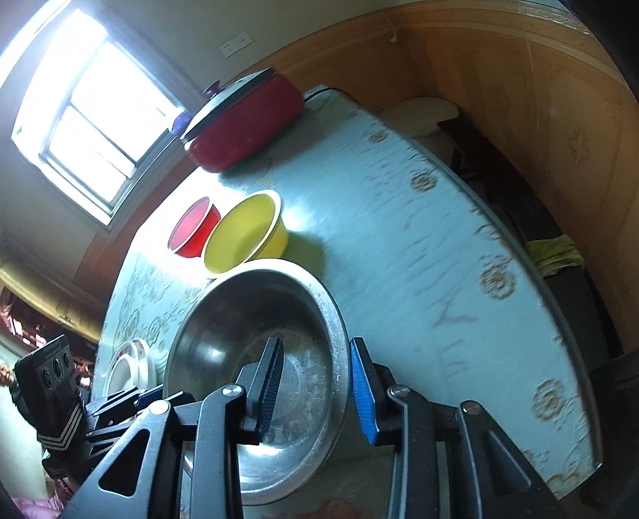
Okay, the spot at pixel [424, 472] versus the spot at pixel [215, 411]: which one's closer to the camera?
the spot at pixel [424, 472]
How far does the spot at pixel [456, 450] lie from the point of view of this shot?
2.1 inches
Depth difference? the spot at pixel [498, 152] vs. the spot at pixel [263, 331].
14.0 inches
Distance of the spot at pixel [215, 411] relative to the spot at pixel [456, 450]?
3.1 inches
